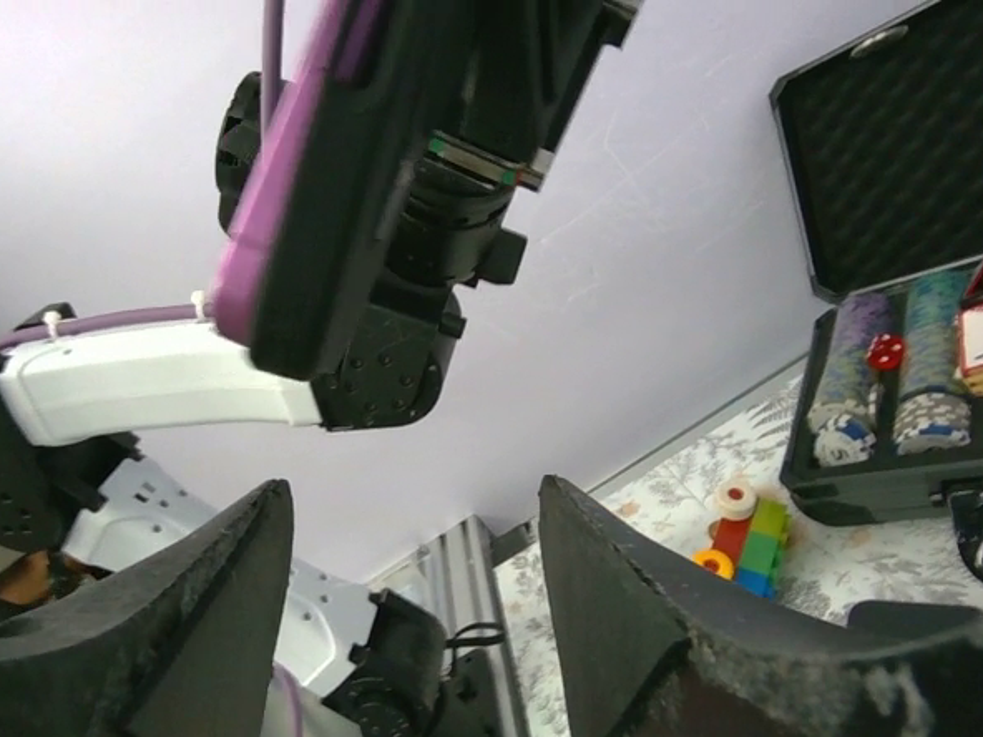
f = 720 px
(1) sideways offset the magenta phone case at (283,186) vs gripper
(Unit: centimeters)
Solution: 1.9 centimetres left
(2) Project the fingertip-to-magenta phone case at (283,186) vector onto the approach axis: how long is it? (Unit: centimeters)
Solution: approx. 0.9 centimetres
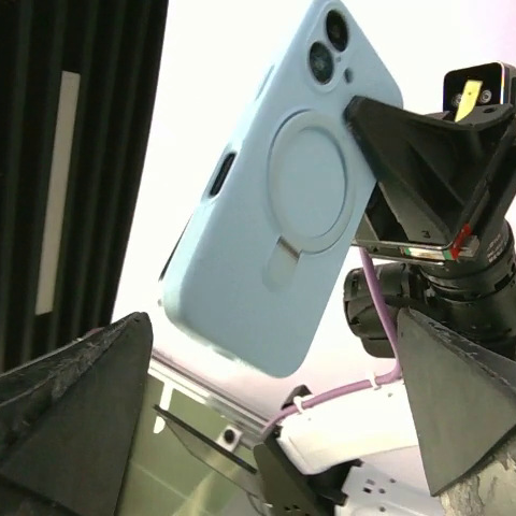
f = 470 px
(3) sideways offset the light-blue phone case at (289,205) vs gripper
(Unit: centimeters)
Solution: 0.6 centimetres right
(4) Project the fingertip-to-light-blue phone case at (289,205) vector onto the approach axis: how long is it? (Unit: centimeters)
Solution: approx. 5.0 centimetres
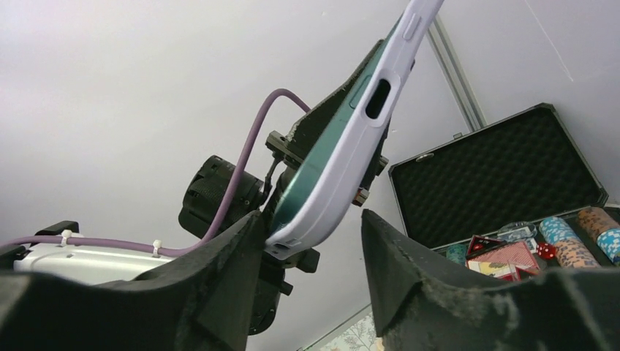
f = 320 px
(5) sideways offset the cased phone vs gripper
(Unit: centimeters)
Solution: 1.3 centimetres right
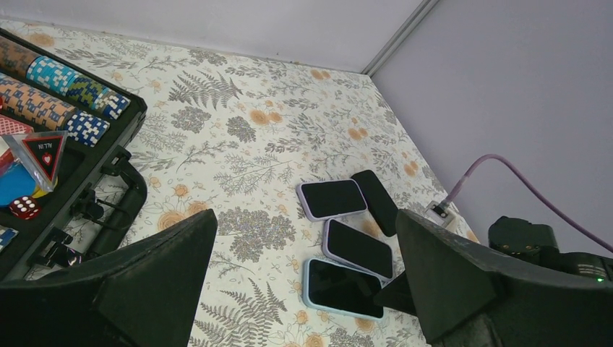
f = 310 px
(6) sideways offset the open case at (108,155) vs gripper
(Unit: centimeters)
Solution: 23.5 centimetres left
